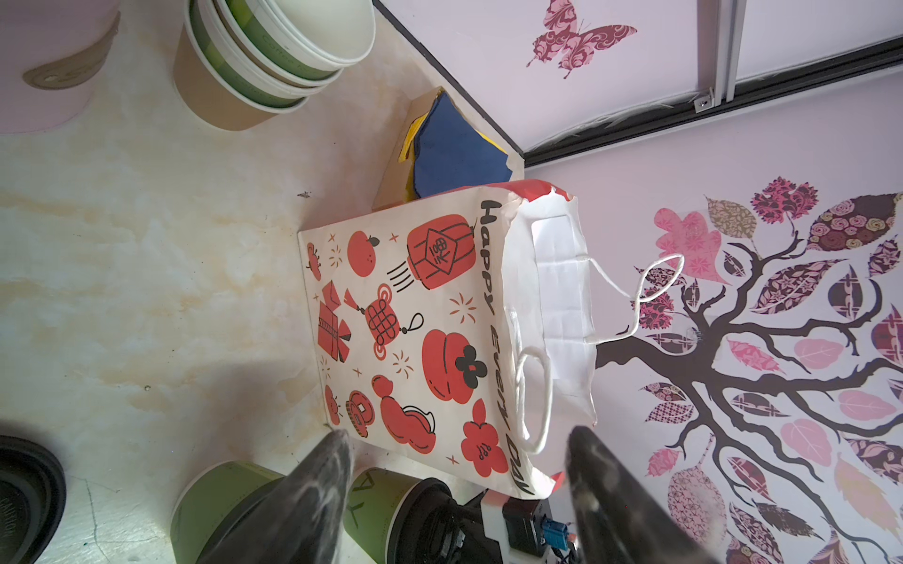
* **end effector lateral offset to the bag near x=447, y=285:** Left: 0.4 cm.
* **the bag along-axis distance ahead of gripper:** 14.4 cm.
